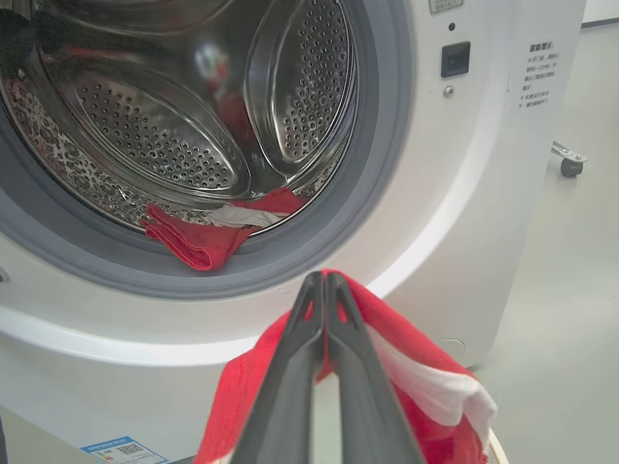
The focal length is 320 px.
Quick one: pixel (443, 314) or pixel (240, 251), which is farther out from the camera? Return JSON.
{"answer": "pixel (443, 314)"}

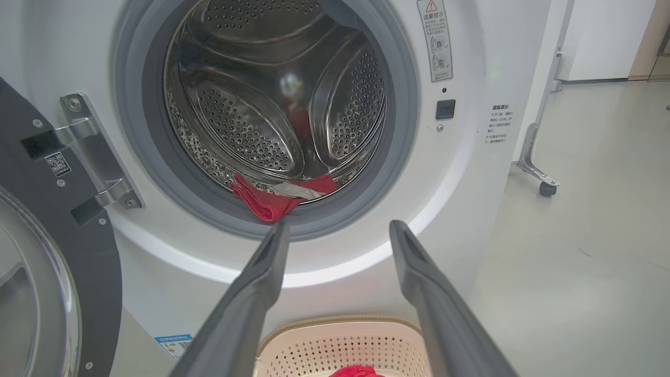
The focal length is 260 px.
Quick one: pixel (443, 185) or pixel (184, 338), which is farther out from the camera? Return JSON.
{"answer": "pixel (184, 338)"}

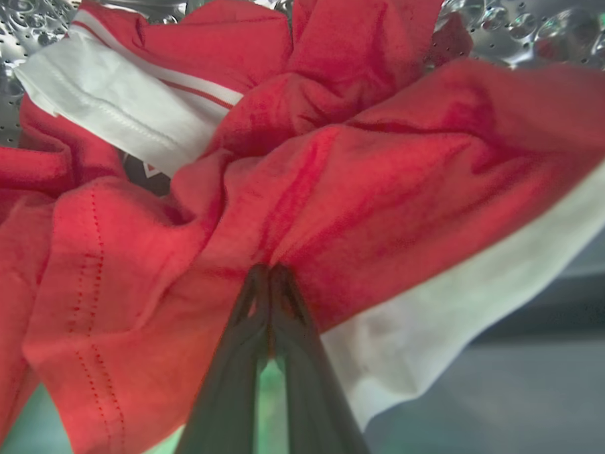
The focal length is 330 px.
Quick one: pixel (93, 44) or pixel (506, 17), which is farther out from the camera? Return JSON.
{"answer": "pixel (506, 17)"}

